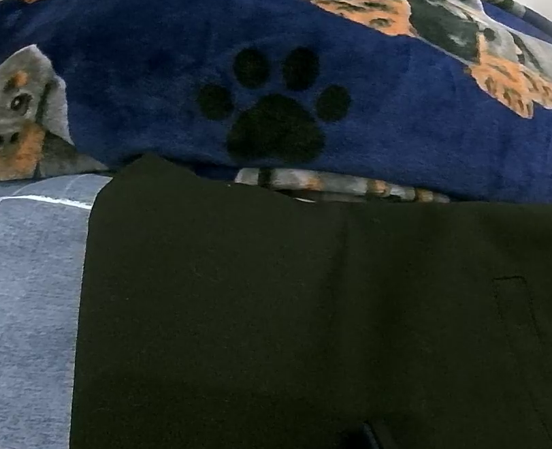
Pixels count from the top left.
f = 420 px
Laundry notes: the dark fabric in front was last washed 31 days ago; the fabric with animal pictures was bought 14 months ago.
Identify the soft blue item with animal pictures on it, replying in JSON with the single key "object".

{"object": "blanket"}

Give the depth of the blanket seen at (160, 61) relative to the camera. [metres] Just the number.

0.205

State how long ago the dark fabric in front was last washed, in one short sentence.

It was last washed 31 days ago.

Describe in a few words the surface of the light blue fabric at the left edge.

faded, denim-like texture

Determine whether the spot at (30, 90) or the pants seen at (329, 321) is closer to the camera.

pants seen at (329, 321)

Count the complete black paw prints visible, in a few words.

one paw print

